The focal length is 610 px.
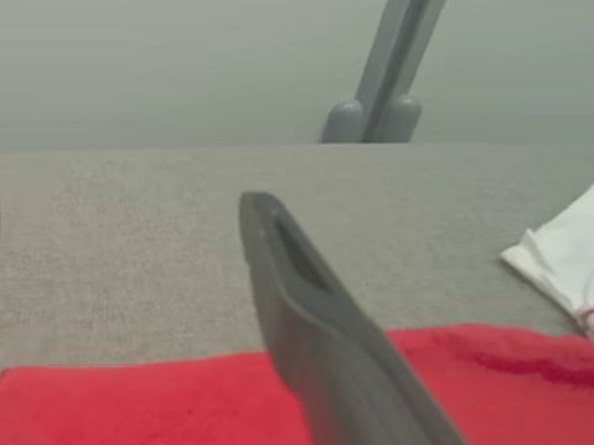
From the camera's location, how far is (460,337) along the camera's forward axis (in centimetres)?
27.5

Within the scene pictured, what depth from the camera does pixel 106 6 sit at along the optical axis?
533mm

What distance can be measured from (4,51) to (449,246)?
1.401ft

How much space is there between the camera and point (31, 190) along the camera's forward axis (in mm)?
307

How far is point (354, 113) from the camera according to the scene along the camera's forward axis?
28.72 inches

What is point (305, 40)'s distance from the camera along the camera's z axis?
0.64m

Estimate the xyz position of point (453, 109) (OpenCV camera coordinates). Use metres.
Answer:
(0.182, -0.138, 0.793)

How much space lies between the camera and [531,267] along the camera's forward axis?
0.33 m

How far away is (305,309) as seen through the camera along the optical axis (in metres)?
0.08

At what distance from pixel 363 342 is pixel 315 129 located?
658mm

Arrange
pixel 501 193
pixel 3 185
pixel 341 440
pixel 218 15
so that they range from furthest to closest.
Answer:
pixel 218 15 > pixel 501 193 > pixel 3 185 > pixel 341 440

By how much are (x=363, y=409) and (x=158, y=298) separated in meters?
0.20

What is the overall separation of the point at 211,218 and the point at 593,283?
181 mm

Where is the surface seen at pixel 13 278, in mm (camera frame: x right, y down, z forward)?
(-123, 26, 251)

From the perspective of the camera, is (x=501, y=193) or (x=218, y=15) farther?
(x=218, y=15)

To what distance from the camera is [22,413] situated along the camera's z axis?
19.1 centimetres

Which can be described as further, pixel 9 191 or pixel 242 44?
pixel 242 44

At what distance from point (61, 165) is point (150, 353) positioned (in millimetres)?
149

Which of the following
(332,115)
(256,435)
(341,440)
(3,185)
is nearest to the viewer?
(341,440)

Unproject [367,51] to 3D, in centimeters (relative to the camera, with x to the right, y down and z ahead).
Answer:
(7.5, -18.6, 68.5)

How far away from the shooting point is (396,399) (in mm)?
74

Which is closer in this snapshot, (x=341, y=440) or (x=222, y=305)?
(x=341, y=440)
